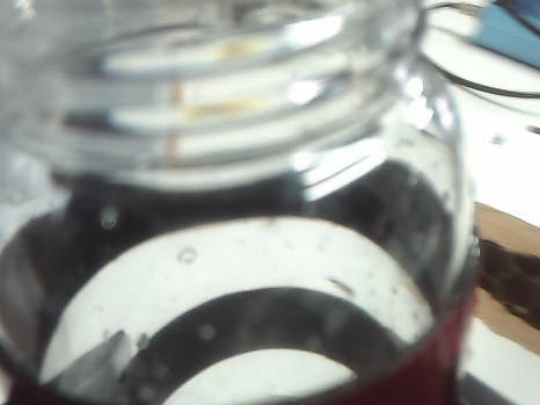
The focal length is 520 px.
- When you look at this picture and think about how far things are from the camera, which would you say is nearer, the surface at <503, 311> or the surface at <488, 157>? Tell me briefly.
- the surface at <503, 311>
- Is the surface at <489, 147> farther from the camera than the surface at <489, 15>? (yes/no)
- no
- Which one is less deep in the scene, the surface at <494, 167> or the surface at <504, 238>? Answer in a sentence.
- That's the surface at <504, 238>.
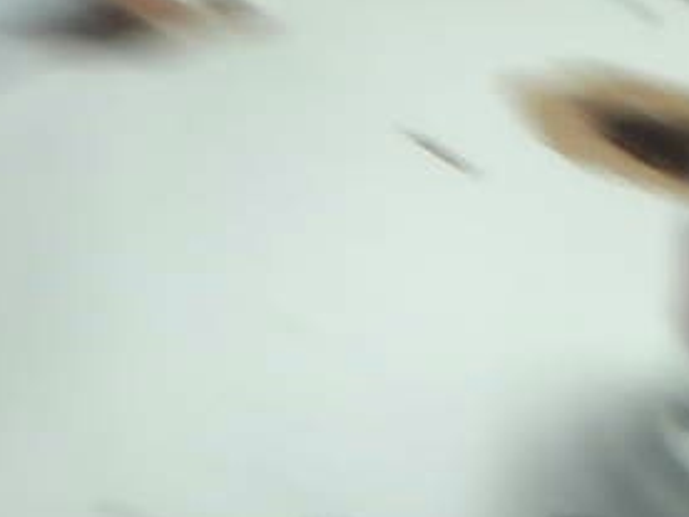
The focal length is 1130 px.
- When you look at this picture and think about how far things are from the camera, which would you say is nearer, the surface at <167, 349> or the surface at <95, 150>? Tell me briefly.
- the surface at <167, 349>
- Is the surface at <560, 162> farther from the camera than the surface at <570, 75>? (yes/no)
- no
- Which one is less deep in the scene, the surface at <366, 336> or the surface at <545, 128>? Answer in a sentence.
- That's the surface at <366, 336>.
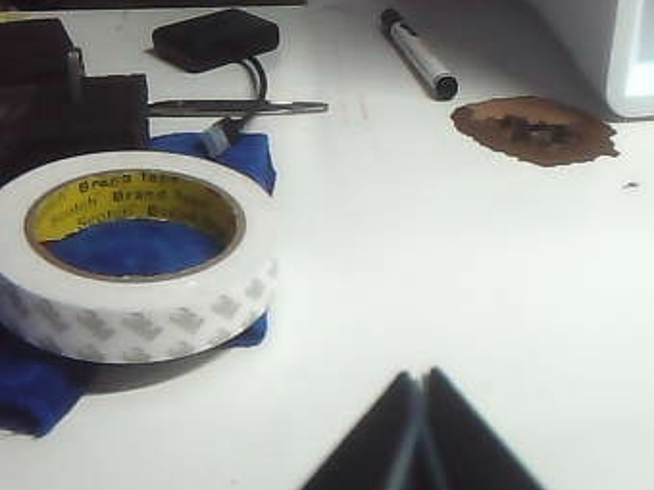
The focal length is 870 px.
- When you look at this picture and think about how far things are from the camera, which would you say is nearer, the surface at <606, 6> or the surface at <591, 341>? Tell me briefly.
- the surface at <591, 341>
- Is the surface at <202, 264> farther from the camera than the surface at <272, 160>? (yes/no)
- no
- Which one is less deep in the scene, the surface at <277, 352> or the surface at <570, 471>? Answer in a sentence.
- That's the surface at <570, 471>.
